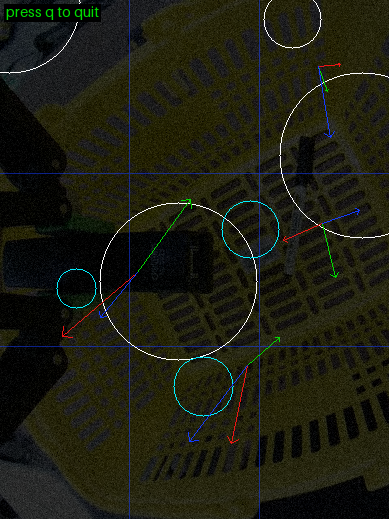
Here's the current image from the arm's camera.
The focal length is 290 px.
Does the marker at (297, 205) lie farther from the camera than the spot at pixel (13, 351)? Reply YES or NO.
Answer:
YES
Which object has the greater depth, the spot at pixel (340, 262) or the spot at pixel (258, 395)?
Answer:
the spot at pixel (340, 262)
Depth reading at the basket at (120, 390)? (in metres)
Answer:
0.250 meters
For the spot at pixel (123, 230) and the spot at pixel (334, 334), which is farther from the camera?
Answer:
the spot at pixel (123, 230)
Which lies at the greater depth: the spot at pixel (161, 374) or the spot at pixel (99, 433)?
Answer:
the spot at pixel (161, 374)
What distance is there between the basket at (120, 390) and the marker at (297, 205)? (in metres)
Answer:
0.239 meters
